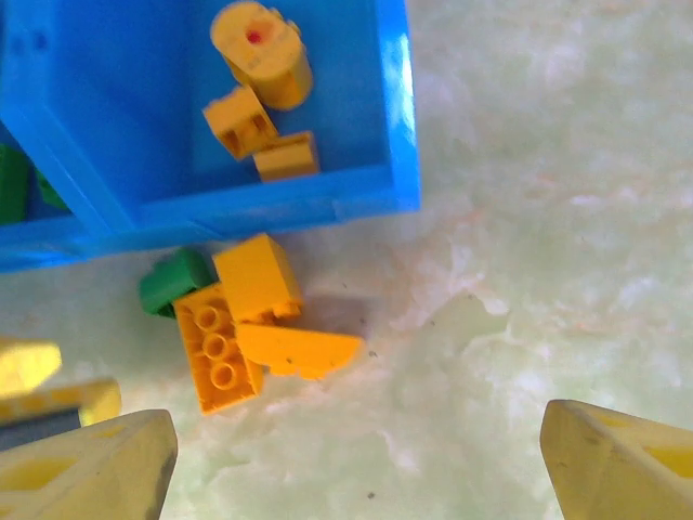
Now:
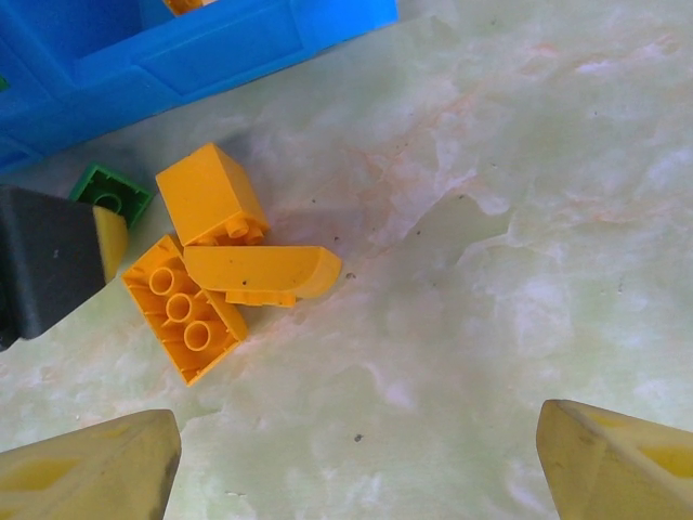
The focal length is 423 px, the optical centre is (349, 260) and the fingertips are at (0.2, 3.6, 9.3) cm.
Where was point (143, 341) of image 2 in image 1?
[182, 394]
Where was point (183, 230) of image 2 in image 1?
[235, 306]
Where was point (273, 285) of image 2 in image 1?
[313, 365]
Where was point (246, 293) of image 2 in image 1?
[289, 368]
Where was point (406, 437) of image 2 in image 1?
[412, 497]
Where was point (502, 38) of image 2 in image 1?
[511, 165]
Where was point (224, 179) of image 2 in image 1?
[275, 267]
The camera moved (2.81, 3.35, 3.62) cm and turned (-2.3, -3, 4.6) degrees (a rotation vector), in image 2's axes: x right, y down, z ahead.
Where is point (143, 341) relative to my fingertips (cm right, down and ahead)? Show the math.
Match in image 1: (182, 394)
Lens distortion: small
Without the rotation = (182, 394) rotated by (2.3, 3, -4.6) degrees = (219, 385)
Disparity in x = 219 - 143 = 76 px
Pixels from centre = 219 - 349 = -130 px
Depth = (focal length · move right - pixels from centre · move ahead) / disparity = (423 · 2.81 - (-130) · 3.62) / 76 = (1188.63 - (-470.6)) / 76 = 1659.23 / 76 = 21.8 cm
Right of the camera = (x - centre x) · depth / focal length = (143 - 349) · 21.8 / 423 = -10.6 cm
Down from the camera = (y - centre y) · depth / focal length = (341 - 260) · 21.8 / 423 = 4.2 cm
Offset = (right, down, depth) - fingertips = (-10.6, 4.2, 21.8) - (0.2, 3.6, 9.3) = (-10.8, 0.6, 12.5) cm
Between the fingers? no
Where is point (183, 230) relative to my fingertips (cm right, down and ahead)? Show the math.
Match in image 1: (235, 306)
Lens distortion: small
Without the rotation = (235, 306) rotated by (2.3, 3, -4.6) degrees = (262, 296)
Disparity in x = 262 - 183 = 79 px
Pixels from centre = 262 - 349 = -87 px
Depth = (focal length · move right - pixels from centre · move ahead) / disparity = (423 · 2.81 - (-87) · 3.62) / 79 = (1188.63 - (-314.94)) / 79 = 1503.57 / 79 = 19.0 cm
Right of the camera = (x - centre x) · depth / focal length = (183 - 349) · 19.0 / 423 = -7.5 cm
Down from the camera = (y - centre y) · depth / focal length = (230 - 260) · 19.0 / 423 = -1.3 cm
Offset = (right, down, depth) - fingertips = (-7.5, -1.3, 19.0) - (0.2, 3.6, 9.3) = (-7.7, -4.9, 9.7) cm
Between the fingers? no
